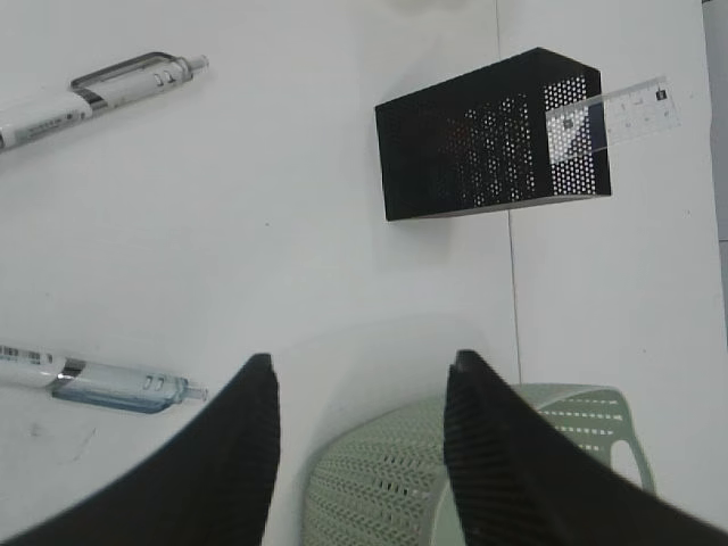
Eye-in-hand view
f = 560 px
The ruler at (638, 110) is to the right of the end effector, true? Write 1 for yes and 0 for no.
1
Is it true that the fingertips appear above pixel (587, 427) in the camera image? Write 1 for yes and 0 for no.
1
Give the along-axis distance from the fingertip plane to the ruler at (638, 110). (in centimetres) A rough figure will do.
21 centimetres
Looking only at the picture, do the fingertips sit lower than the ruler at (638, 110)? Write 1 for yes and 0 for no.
1
